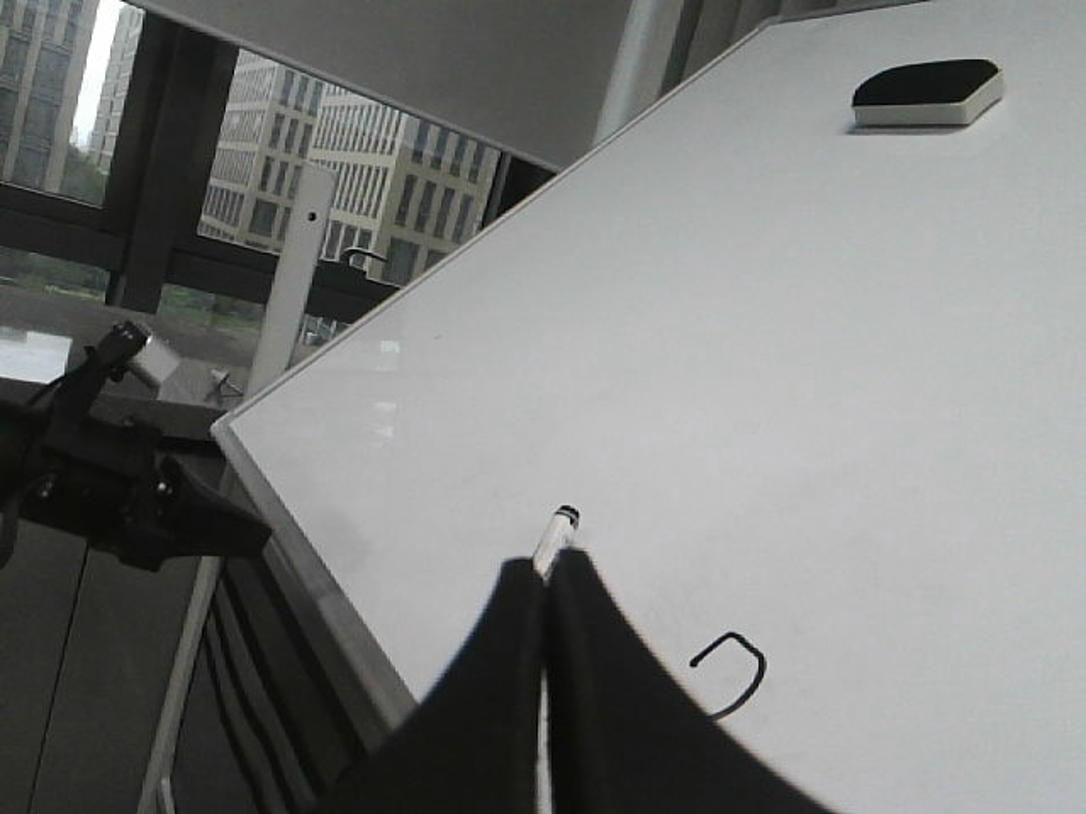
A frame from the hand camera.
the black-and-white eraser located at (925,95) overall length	117 millimetres.
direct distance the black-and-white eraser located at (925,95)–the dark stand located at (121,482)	636 millimetres.
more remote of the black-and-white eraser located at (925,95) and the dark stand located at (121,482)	The black-and-white eraser.
